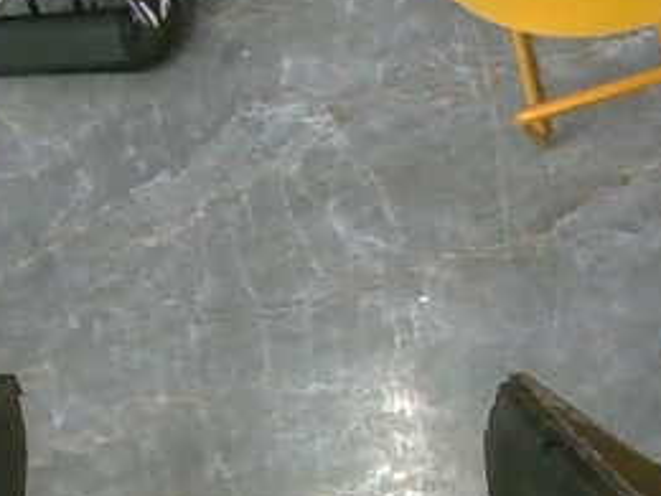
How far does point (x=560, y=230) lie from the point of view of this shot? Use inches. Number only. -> 15.5
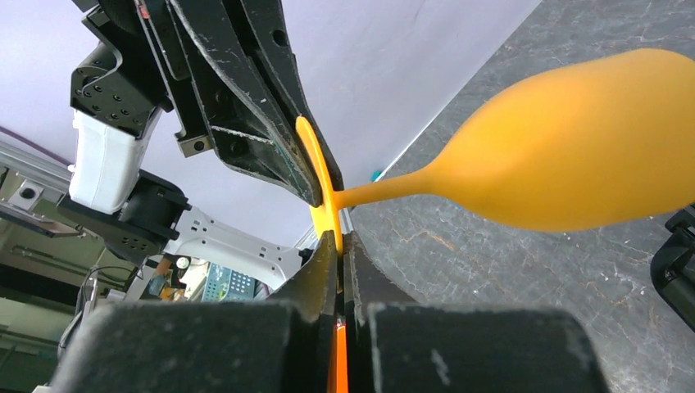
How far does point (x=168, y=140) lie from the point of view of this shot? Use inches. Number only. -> 29.3
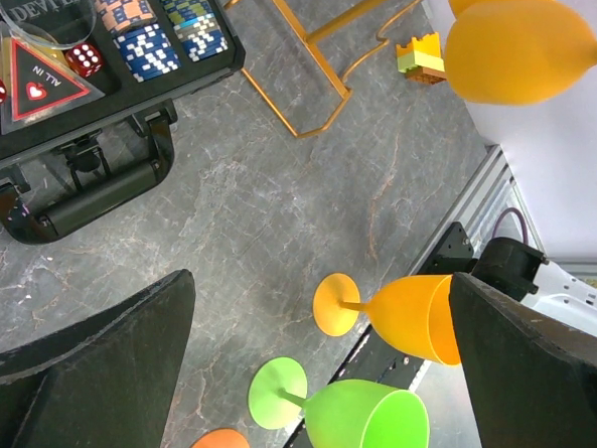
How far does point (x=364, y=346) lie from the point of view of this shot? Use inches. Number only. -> 21.5
